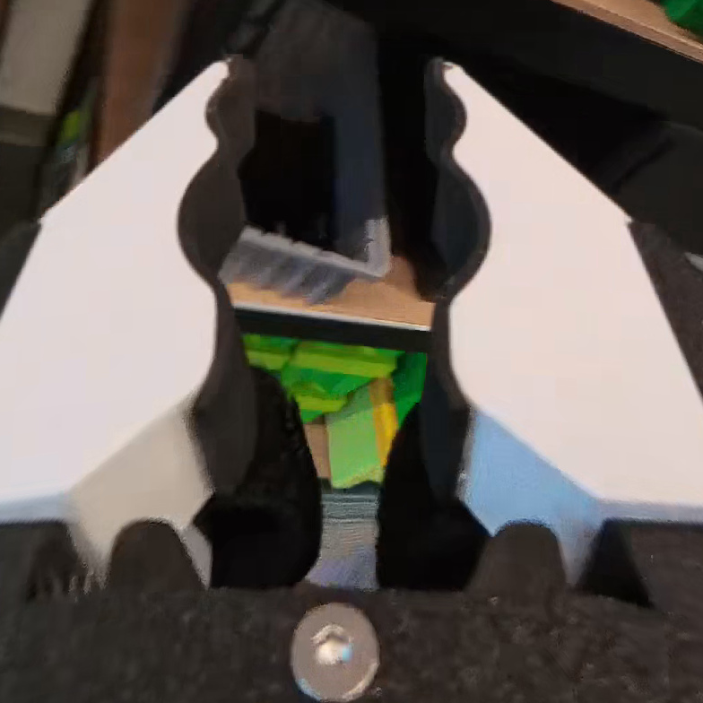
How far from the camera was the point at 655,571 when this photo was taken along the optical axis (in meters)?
0.066

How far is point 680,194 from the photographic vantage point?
2.269 ft

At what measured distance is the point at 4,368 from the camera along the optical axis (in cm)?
7.8

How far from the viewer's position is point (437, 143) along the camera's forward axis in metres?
0.122

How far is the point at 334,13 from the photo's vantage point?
0.880 m

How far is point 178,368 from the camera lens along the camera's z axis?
7.8cm

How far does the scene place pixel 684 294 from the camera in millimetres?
86

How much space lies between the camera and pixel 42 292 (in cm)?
8.4

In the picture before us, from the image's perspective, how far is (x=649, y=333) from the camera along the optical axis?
82mm
